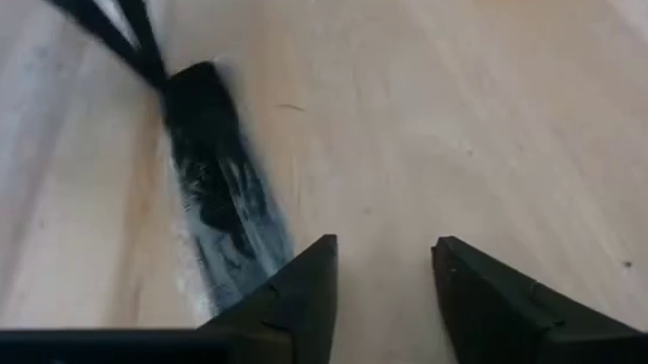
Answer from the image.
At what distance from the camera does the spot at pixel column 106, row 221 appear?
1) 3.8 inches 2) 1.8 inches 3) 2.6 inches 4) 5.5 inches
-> 4
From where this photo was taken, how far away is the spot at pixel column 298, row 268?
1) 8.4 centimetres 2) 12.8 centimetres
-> 1
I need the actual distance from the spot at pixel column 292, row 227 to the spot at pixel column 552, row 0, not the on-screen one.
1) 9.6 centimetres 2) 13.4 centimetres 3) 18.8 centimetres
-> 2
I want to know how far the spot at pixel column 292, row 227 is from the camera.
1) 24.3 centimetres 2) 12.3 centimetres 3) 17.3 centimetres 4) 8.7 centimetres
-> 2
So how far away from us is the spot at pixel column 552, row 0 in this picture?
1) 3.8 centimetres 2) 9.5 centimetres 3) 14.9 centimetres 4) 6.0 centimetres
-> 3
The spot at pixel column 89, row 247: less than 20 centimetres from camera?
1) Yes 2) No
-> 1
